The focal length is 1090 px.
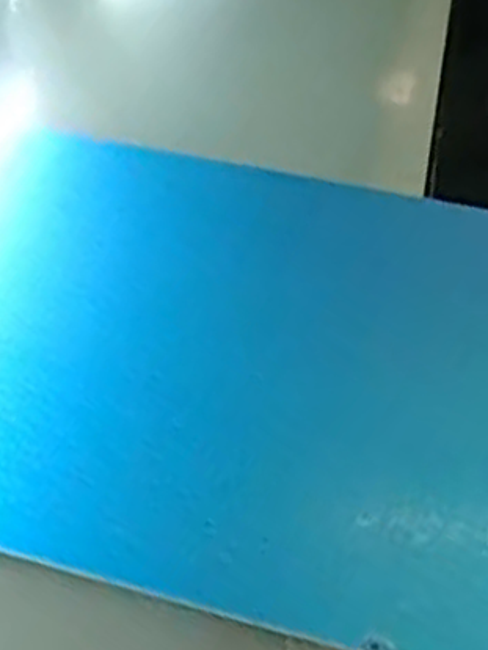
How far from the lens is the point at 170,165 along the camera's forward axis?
0.705 metres

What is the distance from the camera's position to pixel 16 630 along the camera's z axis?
1.571 feet

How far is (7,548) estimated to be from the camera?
0.510 meters

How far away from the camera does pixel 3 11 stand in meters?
1.049
